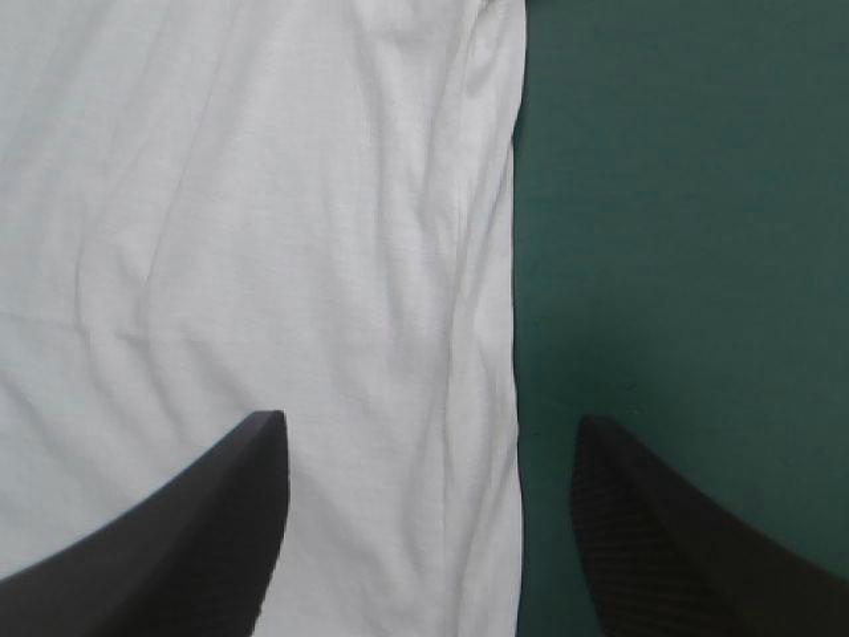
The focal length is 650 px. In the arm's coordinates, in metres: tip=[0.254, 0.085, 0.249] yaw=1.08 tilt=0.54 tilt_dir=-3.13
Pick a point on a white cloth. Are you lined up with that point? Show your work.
White cloth: at (258, 191)
Spot straight below the gripper: (530, 403)
Gap right in the image ~ -0.131 m
Gap up in the image ~ 0.098 m
Image right, in the arm's axes = (cos(yaw), sin(yaw)) = (cos(1.08), sin(1.08)) = (0.471, 0.882)
Image up, in the arm's axes = (-sin(yaw), cos(yaw)) = (-0.882, 0.471)
Move = gap right * image right + gap up * image up = -0.131 * (0.471, 0.882) + 0.098 * (-0.882, 0.471) = (-0.148, -0.069) m
New position = tip + move = (0.254, 0.085) + (-0.148, -0.069) = (0.106, 0.016) m
Length of the move = sqrt((-0.148)**2 + (-0.069)**2) = 0.163 m
Lined up (within 0.02 m)? 0.163 >= 0.02, so no
